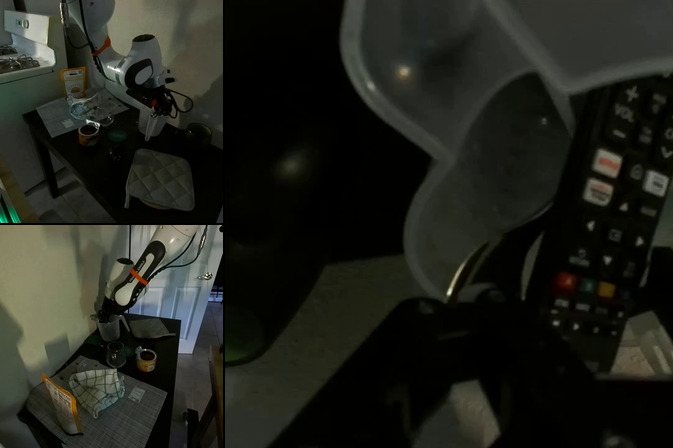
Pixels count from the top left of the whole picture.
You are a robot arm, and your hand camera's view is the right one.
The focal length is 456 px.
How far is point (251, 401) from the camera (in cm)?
27.5
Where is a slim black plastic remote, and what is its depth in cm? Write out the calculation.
Location: (616, 217)
Opposite edges: (554, 196), (657, 226)
Size in the image = √((657 − 554)² + (226 − 196)²) = 107 px
True size ≈ 3.8 cm
Depth = focal length × true size / size in the image = 456 × 3.8 / 107 = 16.2 cm
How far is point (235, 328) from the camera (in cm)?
20.3
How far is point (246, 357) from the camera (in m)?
0.208
